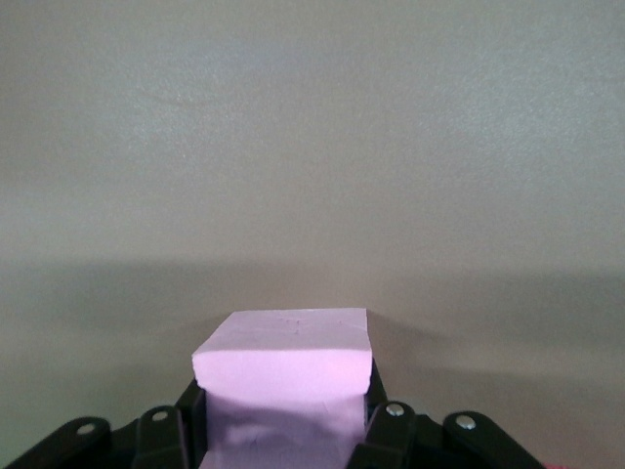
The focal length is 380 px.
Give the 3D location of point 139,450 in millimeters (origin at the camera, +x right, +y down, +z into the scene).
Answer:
(-43, 52, 91)

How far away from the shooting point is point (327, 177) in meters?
0.18

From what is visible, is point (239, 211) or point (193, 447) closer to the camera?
point (193, 447)

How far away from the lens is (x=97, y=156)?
0.19 meters

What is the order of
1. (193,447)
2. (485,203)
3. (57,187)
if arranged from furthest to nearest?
(57,187), (485,203), (193,447)

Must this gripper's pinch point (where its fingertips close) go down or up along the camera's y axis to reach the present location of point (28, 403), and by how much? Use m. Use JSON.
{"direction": "down", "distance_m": 0.033}

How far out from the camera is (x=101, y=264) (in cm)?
19.4

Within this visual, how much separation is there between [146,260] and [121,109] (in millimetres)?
75

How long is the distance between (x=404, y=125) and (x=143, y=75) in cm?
12.7

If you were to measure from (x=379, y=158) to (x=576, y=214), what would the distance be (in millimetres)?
90

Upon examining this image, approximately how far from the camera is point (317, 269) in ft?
0.59

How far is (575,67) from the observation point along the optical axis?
0.16 meters

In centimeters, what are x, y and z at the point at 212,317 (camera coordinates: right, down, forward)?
(-5.1, 4.1, 19.0)

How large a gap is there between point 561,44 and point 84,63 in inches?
8.63

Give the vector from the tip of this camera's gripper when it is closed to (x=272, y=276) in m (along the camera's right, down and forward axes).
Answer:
(-0.009, -0.040, 0.020)

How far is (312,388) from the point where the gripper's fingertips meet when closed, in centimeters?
4.5

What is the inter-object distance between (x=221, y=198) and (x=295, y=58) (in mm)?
74

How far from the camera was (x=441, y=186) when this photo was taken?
170 millimetres

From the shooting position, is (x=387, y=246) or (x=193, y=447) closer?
(x=193, y=447)

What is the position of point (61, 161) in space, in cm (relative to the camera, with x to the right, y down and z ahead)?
(-12.9, -3.8, 19.1)

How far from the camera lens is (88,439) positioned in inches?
3.95

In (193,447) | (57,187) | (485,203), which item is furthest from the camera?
(57,187)

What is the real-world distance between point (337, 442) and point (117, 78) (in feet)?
0.61

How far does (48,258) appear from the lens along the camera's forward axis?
0.20m

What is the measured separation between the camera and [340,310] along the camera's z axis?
179 mm

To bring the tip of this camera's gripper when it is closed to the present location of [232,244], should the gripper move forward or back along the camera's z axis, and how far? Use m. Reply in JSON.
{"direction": "forward", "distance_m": 0.021}

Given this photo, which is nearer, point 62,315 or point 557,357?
point 557,357
